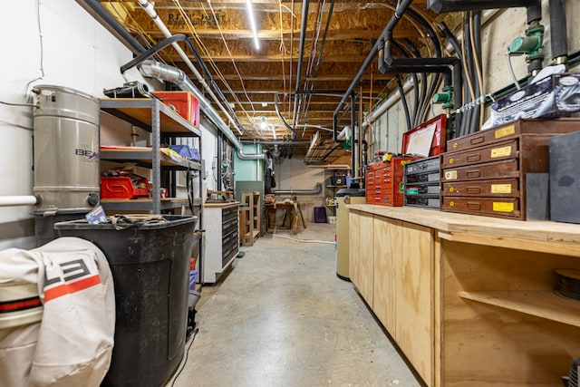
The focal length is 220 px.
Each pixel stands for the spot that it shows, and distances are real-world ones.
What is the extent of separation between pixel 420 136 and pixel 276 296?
79.3 inches

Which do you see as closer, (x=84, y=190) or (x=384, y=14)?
(x=84, y=190)

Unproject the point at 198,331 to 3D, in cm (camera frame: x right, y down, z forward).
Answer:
(-68, 101, 159)

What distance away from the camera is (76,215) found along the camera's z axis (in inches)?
48.3

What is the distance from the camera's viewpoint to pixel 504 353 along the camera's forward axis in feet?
3.14

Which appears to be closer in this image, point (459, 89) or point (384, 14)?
point (459, 89)

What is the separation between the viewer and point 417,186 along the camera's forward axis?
1.57 meters

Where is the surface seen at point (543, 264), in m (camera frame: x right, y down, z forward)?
(1.13, 0.31, 0.96)

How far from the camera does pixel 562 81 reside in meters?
0.83

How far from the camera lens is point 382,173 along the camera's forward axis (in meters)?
1.89

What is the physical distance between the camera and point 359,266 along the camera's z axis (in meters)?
2.00

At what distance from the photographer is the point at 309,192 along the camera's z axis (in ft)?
25.9

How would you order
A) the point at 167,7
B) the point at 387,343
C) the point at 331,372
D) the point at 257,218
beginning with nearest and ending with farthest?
the point at 331,372 → the point at 387,343 → the point at 167,7 → the point at 257,218

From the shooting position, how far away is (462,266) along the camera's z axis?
96 cm

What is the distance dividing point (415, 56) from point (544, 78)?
158 centimetres

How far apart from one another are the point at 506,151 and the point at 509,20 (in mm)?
1126

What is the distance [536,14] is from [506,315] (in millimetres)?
1506

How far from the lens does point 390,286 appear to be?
138cm

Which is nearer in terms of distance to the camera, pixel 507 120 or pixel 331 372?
pixel 507 120

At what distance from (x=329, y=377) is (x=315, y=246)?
3083 mm

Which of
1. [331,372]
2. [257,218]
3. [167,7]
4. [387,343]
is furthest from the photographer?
[257,218]

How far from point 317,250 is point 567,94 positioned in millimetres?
3523

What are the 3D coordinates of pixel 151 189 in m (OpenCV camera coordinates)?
(-1.06, -0.03, 1.65)
